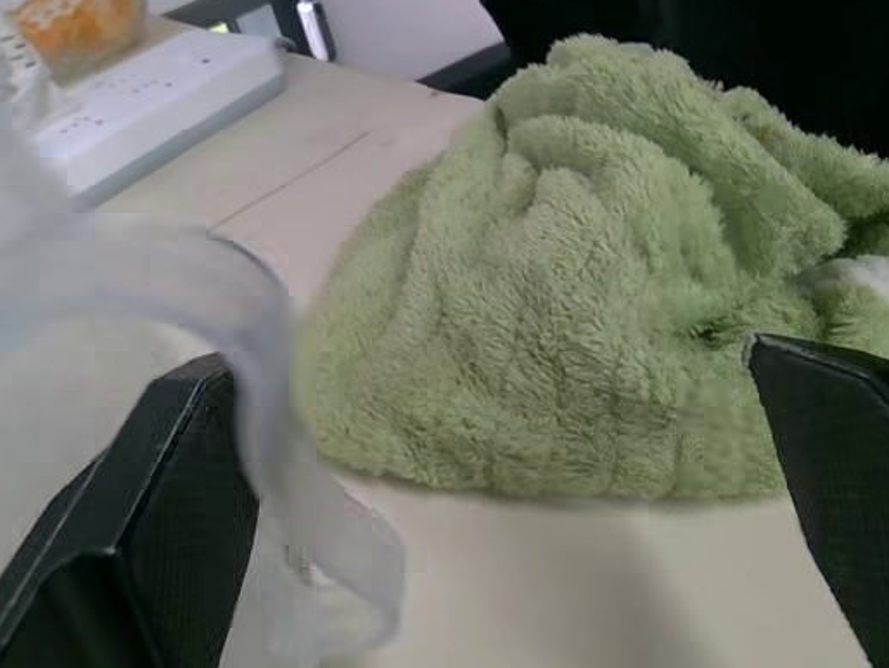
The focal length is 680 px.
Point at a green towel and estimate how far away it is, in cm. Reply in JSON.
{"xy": [602, 326], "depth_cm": 13.0}
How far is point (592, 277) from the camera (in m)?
0.137
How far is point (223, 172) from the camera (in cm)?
31.6
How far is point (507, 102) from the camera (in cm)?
22.0
